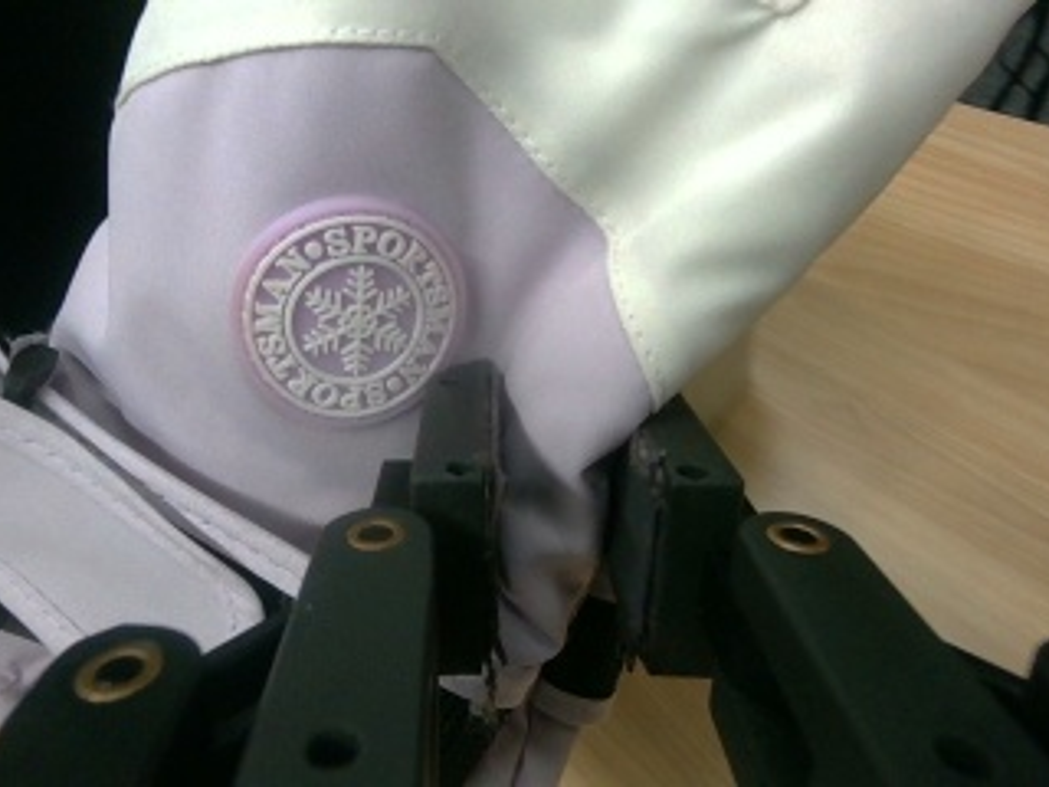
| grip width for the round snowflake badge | 27 millimeters |
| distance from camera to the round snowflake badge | 91 millimeters |
